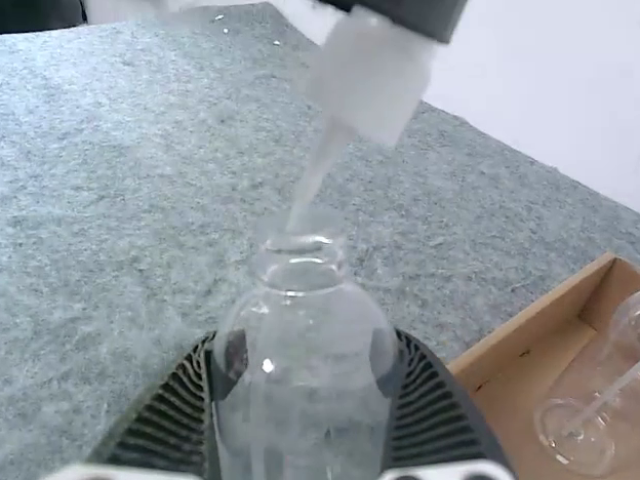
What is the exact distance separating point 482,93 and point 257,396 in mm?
411

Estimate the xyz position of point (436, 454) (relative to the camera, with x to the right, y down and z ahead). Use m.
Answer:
(0.021, 0.039, 0.083)

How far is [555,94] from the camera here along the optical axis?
0.40 m

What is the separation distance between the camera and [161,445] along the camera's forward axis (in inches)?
3.26

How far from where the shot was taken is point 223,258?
0.896ft

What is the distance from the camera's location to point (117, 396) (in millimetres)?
212

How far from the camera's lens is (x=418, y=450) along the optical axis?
0.08 m

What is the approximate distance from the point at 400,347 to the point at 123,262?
7.77 inches

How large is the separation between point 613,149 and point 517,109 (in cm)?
8.8

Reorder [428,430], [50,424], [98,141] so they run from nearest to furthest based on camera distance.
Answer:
[428,430], [50,424], [98,141]

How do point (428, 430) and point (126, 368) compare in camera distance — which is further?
point (126, 368)

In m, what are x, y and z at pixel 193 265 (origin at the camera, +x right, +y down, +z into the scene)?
(-0.073, 0.014, 0.268)

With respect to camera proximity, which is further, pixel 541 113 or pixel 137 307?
pixel 541 113

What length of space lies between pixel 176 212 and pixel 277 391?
20.8 cm

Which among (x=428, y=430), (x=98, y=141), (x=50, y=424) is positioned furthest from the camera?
(x=98, y=141)

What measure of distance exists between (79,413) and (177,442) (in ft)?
0.49

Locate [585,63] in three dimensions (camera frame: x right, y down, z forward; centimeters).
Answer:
(21.6, -14.4, 37.5)

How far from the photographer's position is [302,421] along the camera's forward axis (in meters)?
0.11

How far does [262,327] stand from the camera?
11.8 cm

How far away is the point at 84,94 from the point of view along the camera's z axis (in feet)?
1.25

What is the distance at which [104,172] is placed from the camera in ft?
1.03

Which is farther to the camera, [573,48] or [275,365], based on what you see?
[573,48]

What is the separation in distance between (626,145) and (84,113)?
434mm
